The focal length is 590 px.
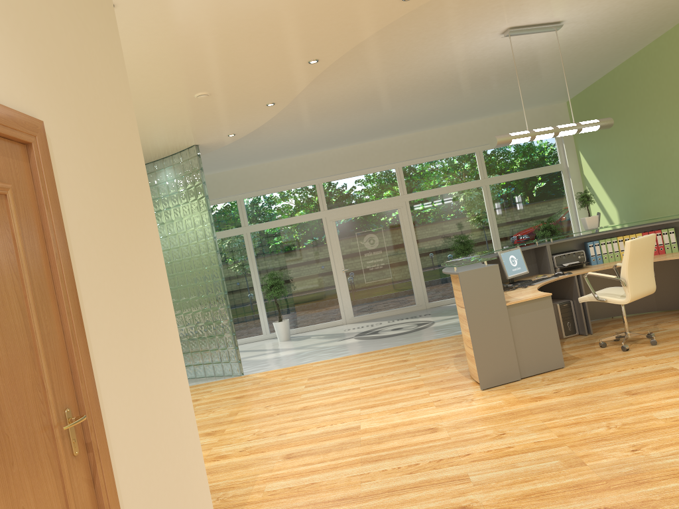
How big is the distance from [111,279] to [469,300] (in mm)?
3534

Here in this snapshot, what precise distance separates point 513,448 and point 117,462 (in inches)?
102

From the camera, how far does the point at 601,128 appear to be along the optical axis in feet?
21.8

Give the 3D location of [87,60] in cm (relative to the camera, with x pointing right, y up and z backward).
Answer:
(-112, 87, -262)

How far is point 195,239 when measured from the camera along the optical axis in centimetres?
863

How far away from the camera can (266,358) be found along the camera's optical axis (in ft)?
31.3

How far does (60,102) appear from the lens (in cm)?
228

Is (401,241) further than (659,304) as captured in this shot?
Yes

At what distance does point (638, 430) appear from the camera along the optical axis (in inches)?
145

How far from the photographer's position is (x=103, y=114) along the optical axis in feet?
8.79

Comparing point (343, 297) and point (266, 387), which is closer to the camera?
point (266, 387)

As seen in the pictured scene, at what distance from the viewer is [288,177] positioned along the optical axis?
1181 centimetres

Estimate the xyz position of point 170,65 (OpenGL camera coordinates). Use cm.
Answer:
(-148, 165, -515)

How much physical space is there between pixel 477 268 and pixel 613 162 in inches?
243

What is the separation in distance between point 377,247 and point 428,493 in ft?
28.4

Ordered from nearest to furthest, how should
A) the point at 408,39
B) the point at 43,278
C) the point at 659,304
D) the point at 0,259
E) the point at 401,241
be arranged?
the point at 0,259, the point at 43,278, the point at 408,39, the point at 659,304, the point at 401,241

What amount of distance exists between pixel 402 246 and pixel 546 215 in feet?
9.59

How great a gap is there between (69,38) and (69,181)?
2.29ft

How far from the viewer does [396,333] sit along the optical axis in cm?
950

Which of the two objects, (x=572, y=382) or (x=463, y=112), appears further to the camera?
(x=463, y=112)

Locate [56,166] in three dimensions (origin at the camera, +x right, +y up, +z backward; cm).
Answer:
(-103, 32, -215)

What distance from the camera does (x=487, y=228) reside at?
465 inches

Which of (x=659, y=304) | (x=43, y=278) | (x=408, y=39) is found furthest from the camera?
(x=659, y=304)
